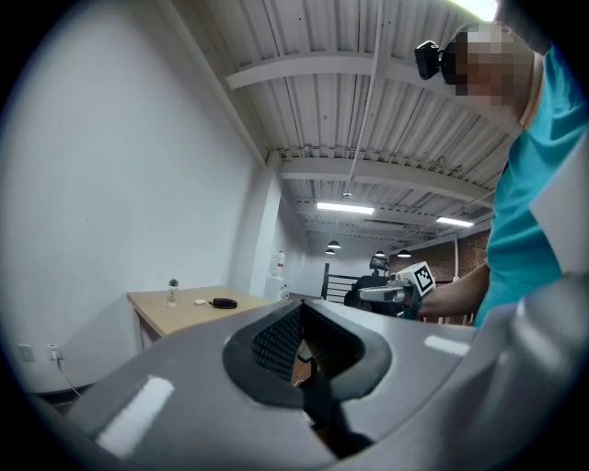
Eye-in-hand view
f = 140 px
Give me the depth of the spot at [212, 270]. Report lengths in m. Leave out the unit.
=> 1.27
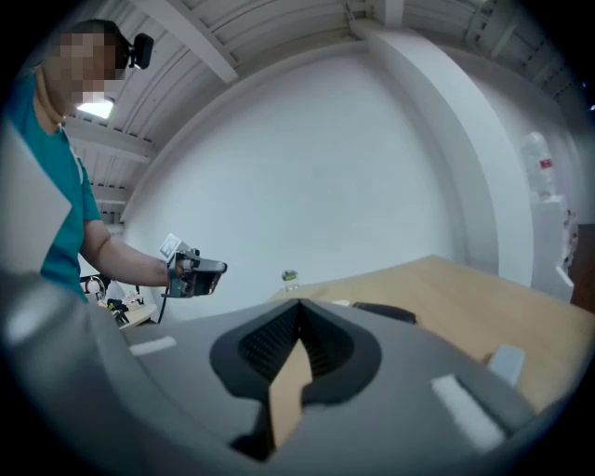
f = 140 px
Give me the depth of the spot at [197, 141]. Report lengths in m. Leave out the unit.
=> 1.09
